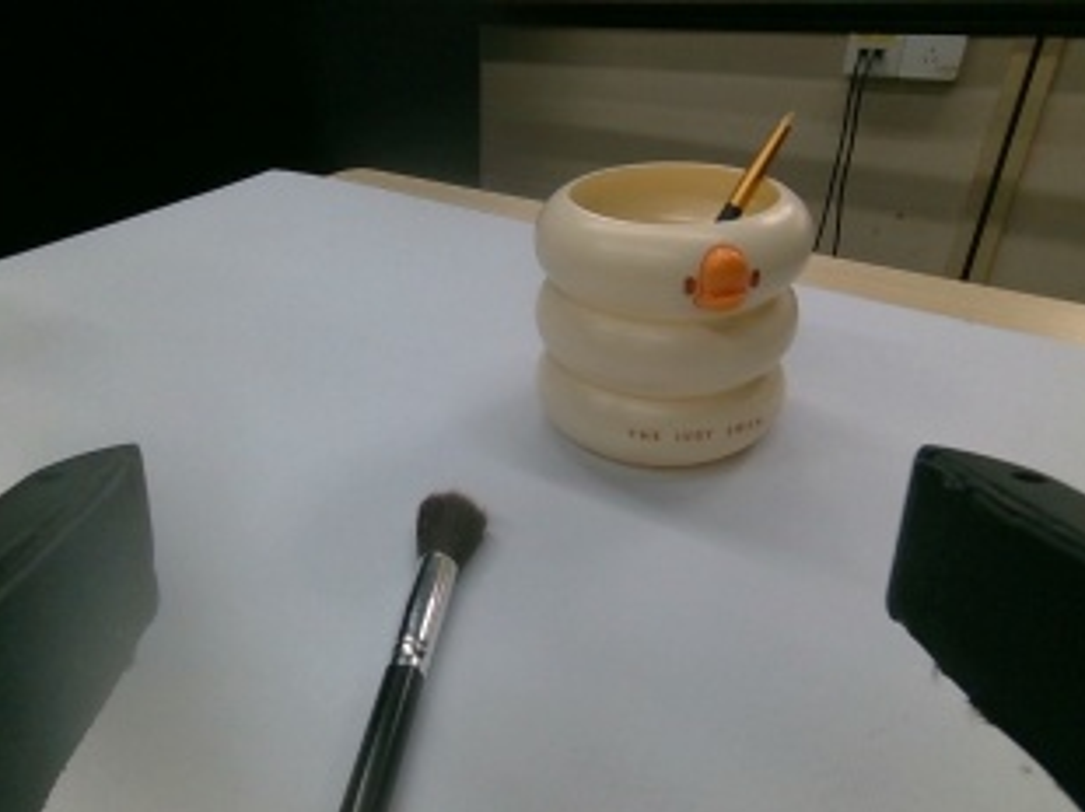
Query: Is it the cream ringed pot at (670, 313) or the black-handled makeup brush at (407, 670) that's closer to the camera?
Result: The black-handled makeup brush
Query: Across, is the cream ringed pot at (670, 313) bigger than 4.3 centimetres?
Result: Yes
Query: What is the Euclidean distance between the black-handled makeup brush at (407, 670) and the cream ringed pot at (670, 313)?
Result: 0.149 metres
